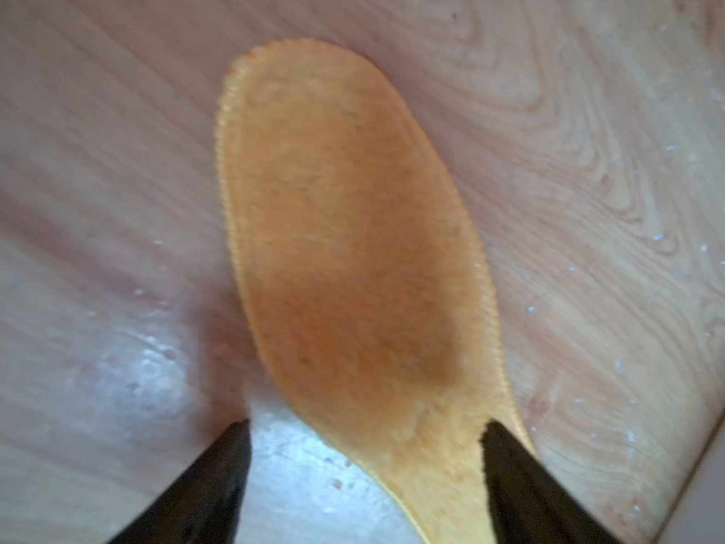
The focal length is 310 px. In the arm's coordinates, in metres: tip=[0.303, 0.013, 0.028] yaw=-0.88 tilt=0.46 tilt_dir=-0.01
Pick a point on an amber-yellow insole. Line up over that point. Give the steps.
Amber-yellow insole: at (364, 280)
Going straight down, the gripper lands at: (354, 420)
Offset right in the image ~ 0.004 m
Offset up in the image ~ 0.045 m
Image right, in the arm's axes = (cos(yaw), sin(yaw)) = (cos(-0.88), sin(-0.88)) = (0.637, -0.771)
Image up, in the arm's axes = (-sin(yaw), cos(yaw)) = (0.771, 0.637)
Move = offset right * image right + offset up * image up = 0.004 * (0.637, -0.771) + 0.045 * (0.771, 0.637) = (0.037, 0.026) m
Goal = tip + move = (0.303, 0.013) + (0.037, 0.026) = (0.340, 0.039) m
Length of the move = sqrt(0.037**2 + 0.026**2) = 0.045 m
Lined up before moving (within 0.02 m)? 0.045 >= 0.02, so no
